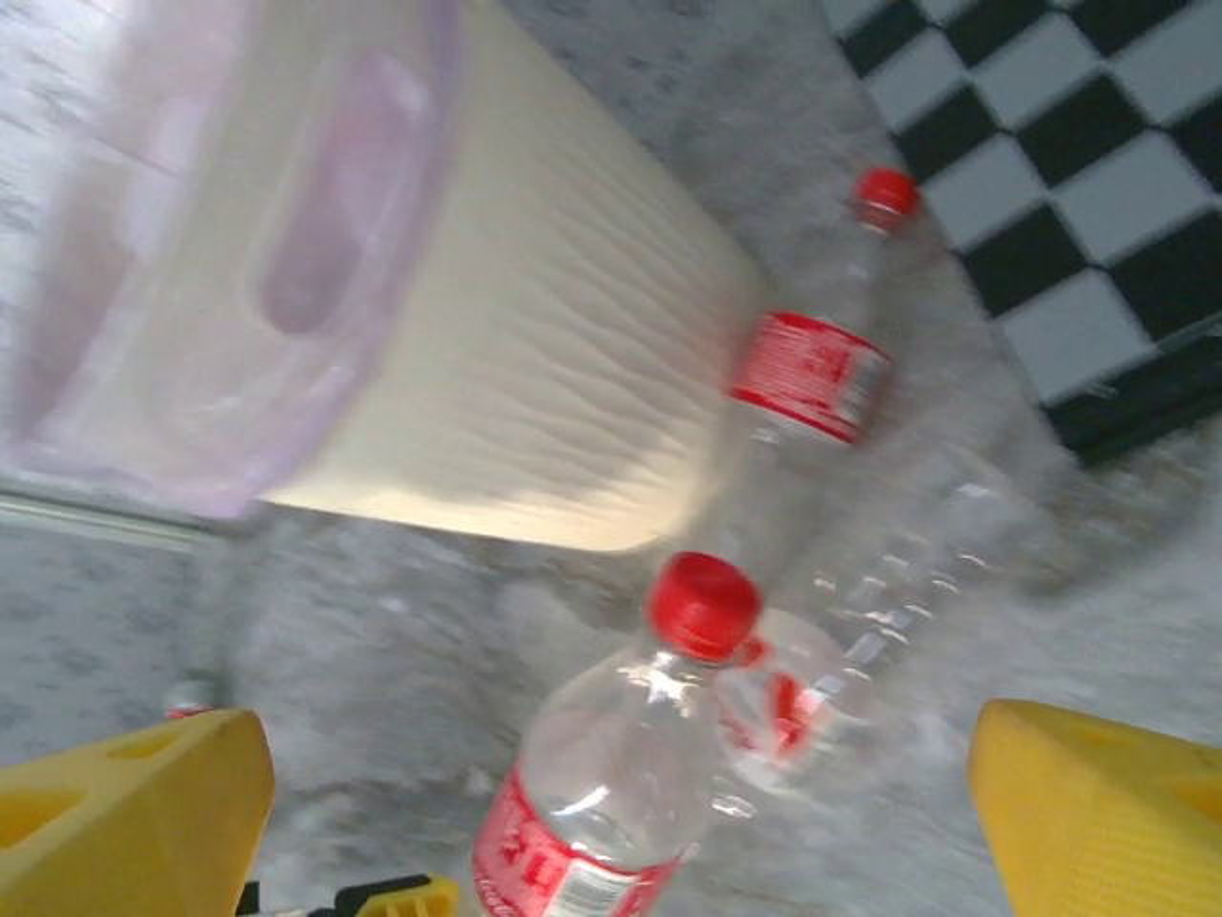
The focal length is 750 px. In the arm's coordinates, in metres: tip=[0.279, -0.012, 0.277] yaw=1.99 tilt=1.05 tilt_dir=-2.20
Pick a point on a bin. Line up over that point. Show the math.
Bin: at (516, 383)
Where the gripper would land: (1089, 759)
Gap right in the picture ≈ -0.131 m
Gap up in the picture ≈ 0.138 m
Picture right, in the arm's axes = (cos(yaw), sin(yaw)) = (cos(1.99), sin(1.99)) = (-0.407, 0.913)
Picture up, in the arm's axes = (-sin(yaw), cos(yaw)) = (-0.913, -0.407)
Move = gap right × picture right + gap up × picture up = -0.131 × (-0.407, 0.913) + 0.138 × (-0.913, -0.407) = (-0.073, -0.176) m
Target = tip + move = (0.279, -0.012) + (-0.073, -0.176) = (0.206, -0.188) m
Length of the move = √((-0.073)² + (-0.176)²) = 0.191 m
Lined up before moving (within 0.02 m)? 0.191 ≥ 0.02, so no
